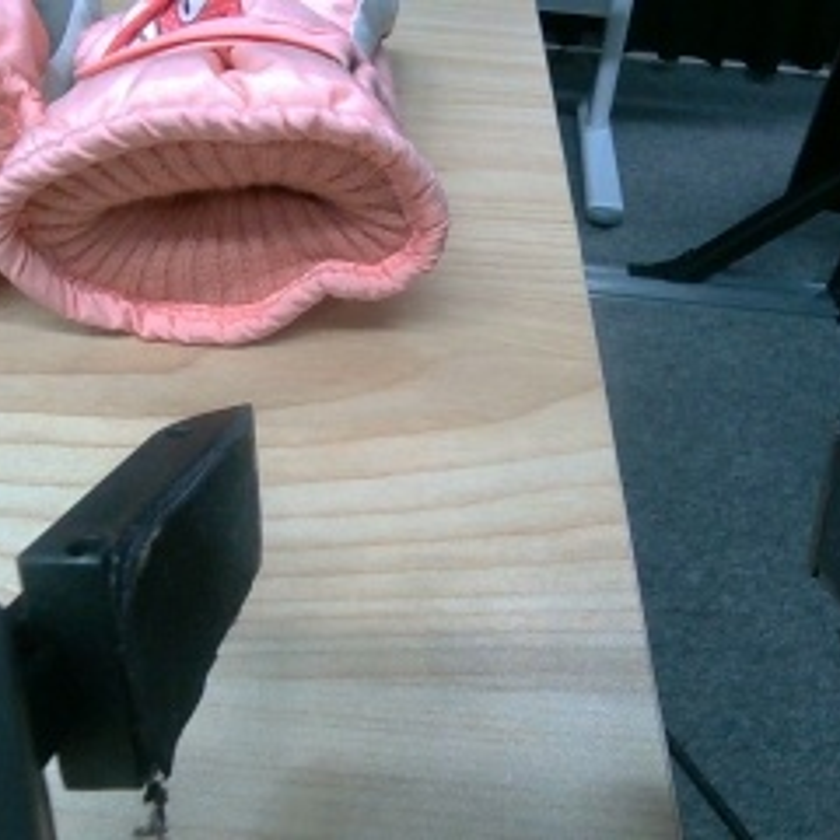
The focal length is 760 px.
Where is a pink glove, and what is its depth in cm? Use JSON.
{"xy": [211, 208], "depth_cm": 17.4}
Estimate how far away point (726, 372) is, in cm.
112.3
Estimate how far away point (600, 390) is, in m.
0.18
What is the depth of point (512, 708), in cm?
12.5
